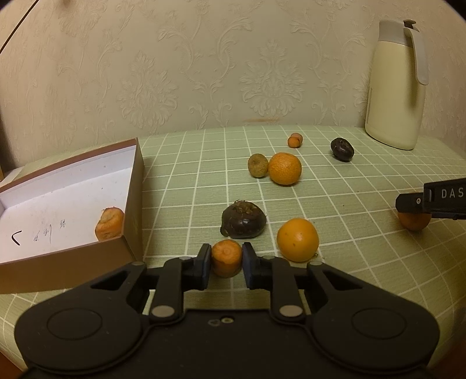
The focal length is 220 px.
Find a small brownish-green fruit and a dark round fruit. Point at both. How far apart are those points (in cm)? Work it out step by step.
Small brownish-green fruit: at (258, 163), depth ≈ 25.4 cm
Dark round fruit: at (342, 149), depth ≈ 28.2 cm
Offset across the image ≈ 13.5 cm
Depth offset = 28.2 − 25.4 = 2.8 cm
Distance = √(offset across the image² + depth offset²) = √(13.5² + 2.8²) = 13.8 cm
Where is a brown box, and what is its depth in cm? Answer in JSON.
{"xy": [51, 209], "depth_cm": 23.6}
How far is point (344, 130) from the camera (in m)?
0.41
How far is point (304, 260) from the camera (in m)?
0.15
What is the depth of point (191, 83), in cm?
39.3
